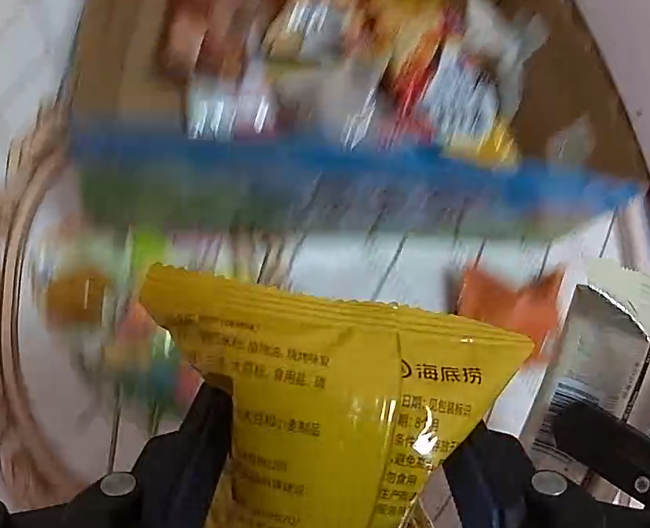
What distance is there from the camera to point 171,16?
10.85 inches

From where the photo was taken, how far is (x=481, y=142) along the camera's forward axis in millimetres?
310

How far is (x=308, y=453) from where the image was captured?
0.287ft

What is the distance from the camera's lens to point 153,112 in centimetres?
26.8

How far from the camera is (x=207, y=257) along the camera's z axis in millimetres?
272

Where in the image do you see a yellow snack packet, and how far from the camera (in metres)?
(326, 399), 0.085 metres

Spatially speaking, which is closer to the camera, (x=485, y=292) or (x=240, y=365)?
(x=240, y=365)

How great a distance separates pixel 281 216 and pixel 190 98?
97mm

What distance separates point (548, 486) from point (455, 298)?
0.807 feet

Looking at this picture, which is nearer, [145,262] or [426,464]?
[426,464]

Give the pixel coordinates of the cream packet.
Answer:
(607, 367)

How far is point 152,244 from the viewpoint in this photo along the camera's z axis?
264 mm

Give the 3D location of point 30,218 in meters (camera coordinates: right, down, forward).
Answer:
(-0.175, -0.026, 0.247)

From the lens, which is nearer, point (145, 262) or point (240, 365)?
point (240, 365)

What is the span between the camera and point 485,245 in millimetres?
325

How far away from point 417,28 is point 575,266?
222mm

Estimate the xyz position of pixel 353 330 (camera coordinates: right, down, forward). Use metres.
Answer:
(0.005, 0.013, 0.092)

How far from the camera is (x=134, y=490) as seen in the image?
7.1cm

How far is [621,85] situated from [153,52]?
80.22 inches
